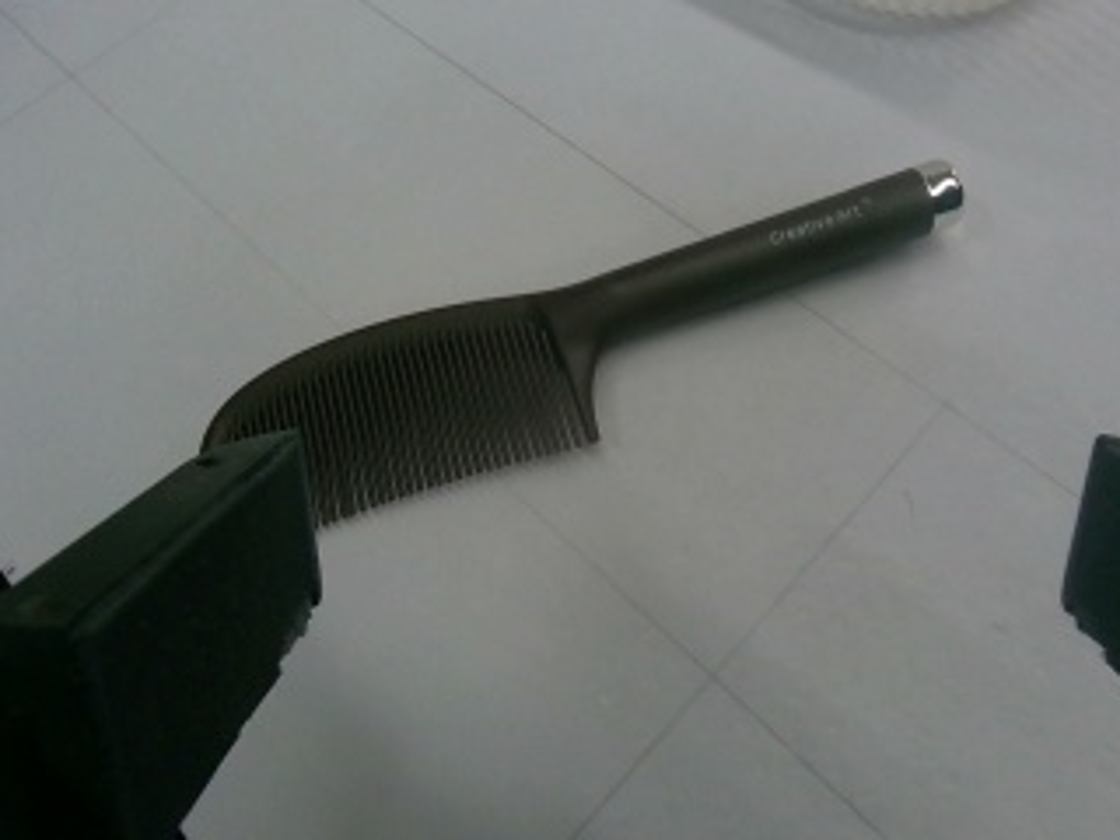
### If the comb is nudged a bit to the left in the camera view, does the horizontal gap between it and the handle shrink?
no

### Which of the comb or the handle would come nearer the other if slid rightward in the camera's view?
the comb

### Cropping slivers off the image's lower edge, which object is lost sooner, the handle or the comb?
the comb

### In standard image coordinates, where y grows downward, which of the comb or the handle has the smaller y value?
the handle

